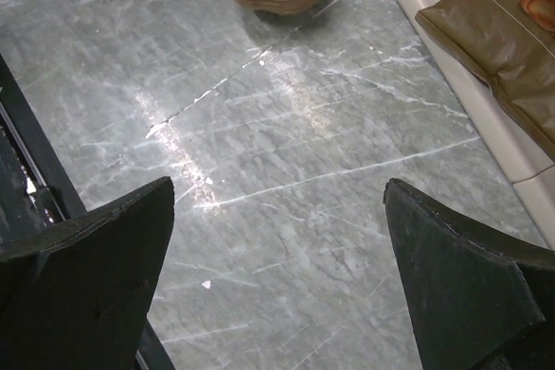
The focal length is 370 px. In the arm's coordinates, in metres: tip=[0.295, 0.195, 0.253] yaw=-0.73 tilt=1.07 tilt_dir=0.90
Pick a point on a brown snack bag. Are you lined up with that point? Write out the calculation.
Brown snack bag: at (514, 25)
Where the gripper would land, going straight down: (316, 202)
Offset right in the picture ~ 0.181 m
Offset up in the picture ~ 0.152 m
Picture right, in the arm's axes = (cos(yaw), sin(yaw)) = (cos(-0.73), sin(-0.73)) = (0.745, -0.667)
Picture up, in the arm's axes = (-sin(yaw), cos(yaw)) = (0.667, 0.745)
Move = offset right * picture right + offset up * picture up = 0.181 * (0.745, -0.667) + 0.152 * (0.667, 0.745) = (0.236, -0.007) m
Goal = tip + move = (0.295, 0.195) + (0.236, -0.007) = (0.531, 0.188) m
Distance to move = sqrt(0.236**2 + (-0.007)**2) = 0.236 m
Lined up (within 0.02 m)? 0.236 >= 0.02, so no
